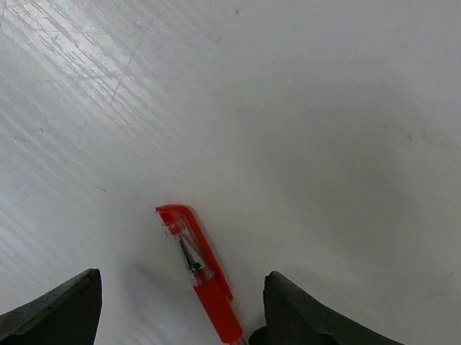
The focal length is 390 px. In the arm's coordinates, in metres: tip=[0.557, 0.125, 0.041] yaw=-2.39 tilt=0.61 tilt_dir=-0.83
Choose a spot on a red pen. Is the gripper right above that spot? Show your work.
Red pen: at (180, 220)
Going straight down, the gripper lands at: (182, 265)
Error right in the picture ~ 0.000 m
Error up in the picture ~ 0.019 m
Picture right, in the arm's axes = (cos(yaw), sin(yaw)) = (cos(-2.39), sin(-2.39)) = (-0.731, -0.683)
Picture up, in the arm's axes = (-sin(yaw), cos(yaw)) = (0.683, -0.731)
Move = error right * picture right + error up * picture up = 0.000 * (-0.731, -0.683) + 0.019 * (0.683, -0.731) = (0.013, -0.014) m
New position = tip + move = (0.557, 0.125) + (0.013, -0.014) = (0.570, 0.111) m
Distance to move = sqrt(0.013**2 + (-0.014)**2) = 0.019 m
Lined up (within 0.02 m)? 0.019 < 0.02, so yes
